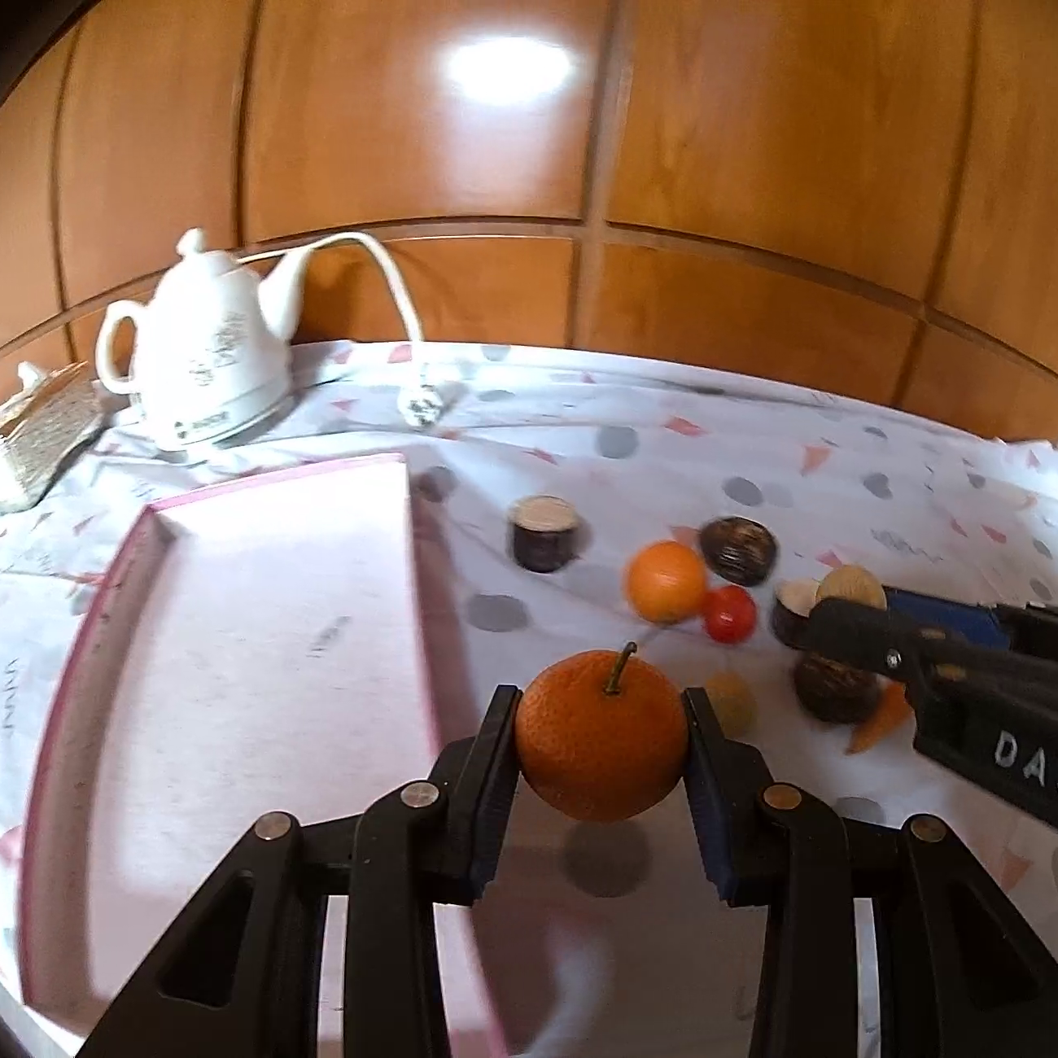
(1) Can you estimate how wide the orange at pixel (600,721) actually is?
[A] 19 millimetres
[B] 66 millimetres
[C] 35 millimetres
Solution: C
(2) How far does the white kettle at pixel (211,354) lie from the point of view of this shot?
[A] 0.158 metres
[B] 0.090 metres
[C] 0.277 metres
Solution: C
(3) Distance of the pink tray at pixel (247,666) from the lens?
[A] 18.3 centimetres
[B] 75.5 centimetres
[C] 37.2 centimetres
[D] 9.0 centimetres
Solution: A
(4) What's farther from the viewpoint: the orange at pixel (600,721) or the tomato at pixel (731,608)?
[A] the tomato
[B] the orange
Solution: A
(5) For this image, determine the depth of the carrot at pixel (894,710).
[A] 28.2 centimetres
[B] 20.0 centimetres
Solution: B
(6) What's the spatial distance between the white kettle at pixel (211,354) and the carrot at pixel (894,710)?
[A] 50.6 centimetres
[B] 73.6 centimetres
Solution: A
